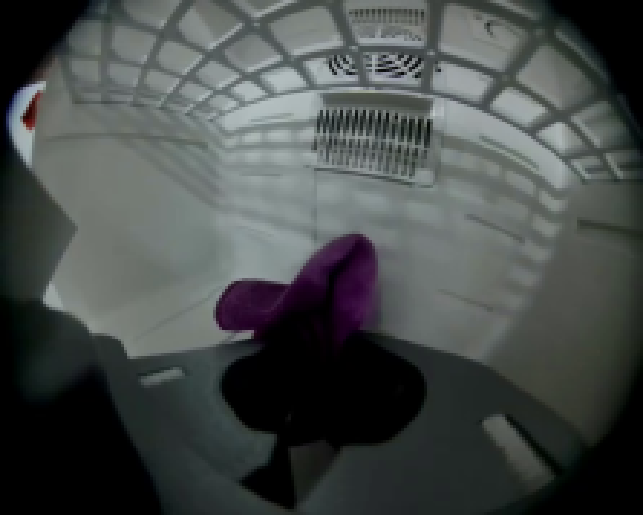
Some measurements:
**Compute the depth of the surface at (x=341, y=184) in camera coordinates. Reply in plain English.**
The surface at (x=341, y=184) appears at a camera distance of 11.1 cm.

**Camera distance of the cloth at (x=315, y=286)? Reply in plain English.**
Relative to the camera, the cloth at (x=315, y=286) sits at a depth of 8.6 cm.

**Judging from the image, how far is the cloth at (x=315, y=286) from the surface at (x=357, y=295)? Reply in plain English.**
The segment joining the cloth at (x=315, y=286) and the surface at (x=357, y=295) has a length of 2.6 cm.

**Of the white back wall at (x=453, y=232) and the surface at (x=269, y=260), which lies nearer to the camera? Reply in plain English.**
Between the white back wall at (x=453, y=232) and the surface at (x=269, y=260), the one that comes first in depth is the white back wall at (x=453, y=232).

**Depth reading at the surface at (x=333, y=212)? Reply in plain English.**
The surface at (x=333, y=212) appears at a camera distance of 12.0 cm.

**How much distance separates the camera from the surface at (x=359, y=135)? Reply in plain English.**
Along the camera's viewing axis, the surface at (x=359, y=135) is 9.6 cm out.

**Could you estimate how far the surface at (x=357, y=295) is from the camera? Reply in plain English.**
The estimated depth of the surface at (x=357, y=295) from the camera is 8.9 cm.

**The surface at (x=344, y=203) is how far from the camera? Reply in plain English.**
Measured from the camera, the surface at (x=344, y=203) is 11.5 cm away.

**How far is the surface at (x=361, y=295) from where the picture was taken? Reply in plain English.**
From the viewpoint of this photo, the surface at (x=361, y=295) is 9.0 cm away.

